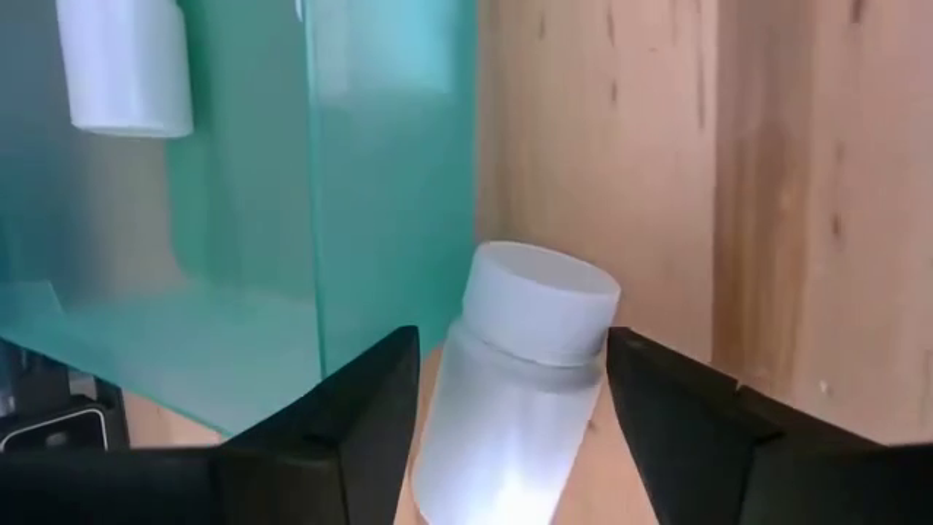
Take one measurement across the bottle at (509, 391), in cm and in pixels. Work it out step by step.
Physical span ≈ 3.5 cm
Endpoints: (439, 374), (590, 411)
Span in the image = sqrt((590 - 439)^2 + (411 - 374)^2) = 155 px
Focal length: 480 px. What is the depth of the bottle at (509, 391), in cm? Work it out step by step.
Distance = focal length * physical span / span in the image = 480 * 3.5 / 155 = 10.8 cm
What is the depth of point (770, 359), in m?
0.109
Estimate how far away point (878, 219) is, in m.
0.096
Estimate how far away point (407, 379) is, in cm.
9.1
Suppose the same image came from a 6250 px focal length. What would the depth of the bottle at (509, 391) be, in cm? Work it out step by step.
Distance = focal length * physical span / span in the image = 6250 * 3.5 / 155 = 141.1 cm
